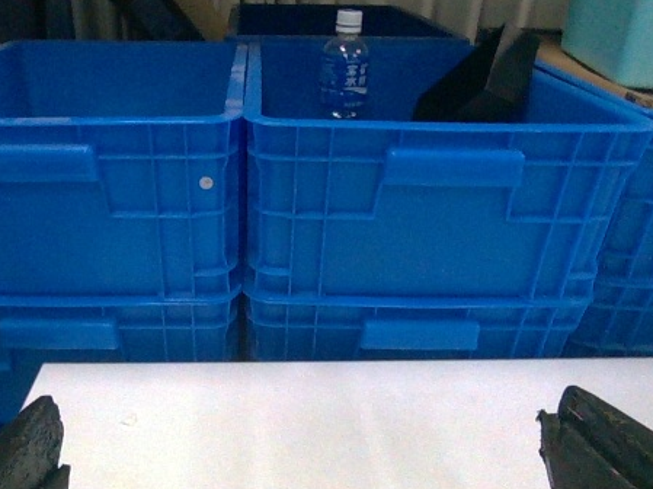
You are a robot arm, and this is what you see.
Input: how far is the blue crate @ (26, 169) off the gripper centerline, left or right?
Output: Left by 17.4 cm
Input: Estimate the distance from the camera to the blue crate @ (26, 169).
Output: 42.7 cm
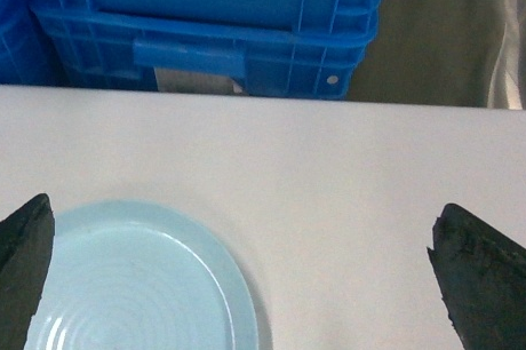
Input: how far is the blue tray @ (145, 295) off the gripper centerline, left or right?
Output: Left by 4.7 cm
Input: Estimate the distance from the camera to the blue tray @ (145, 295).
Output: 29.9 cm
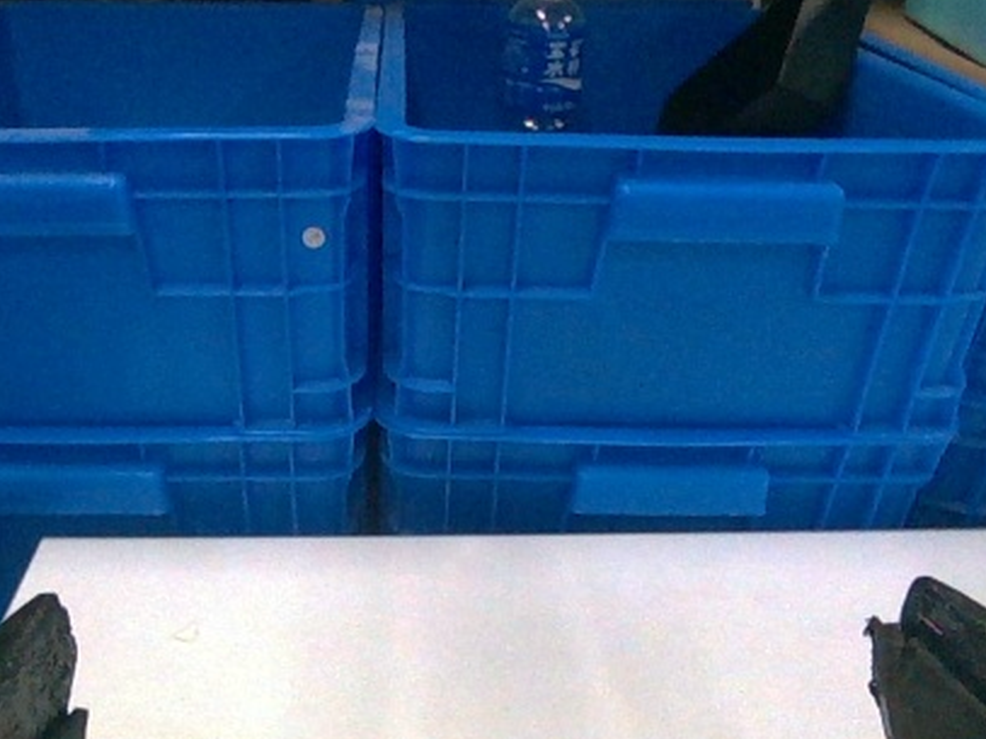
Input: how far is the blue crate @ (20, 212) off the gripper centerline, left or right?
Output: Left by 17.1 cm
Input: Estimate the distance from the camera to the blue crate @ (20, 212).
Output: 42.5 cm
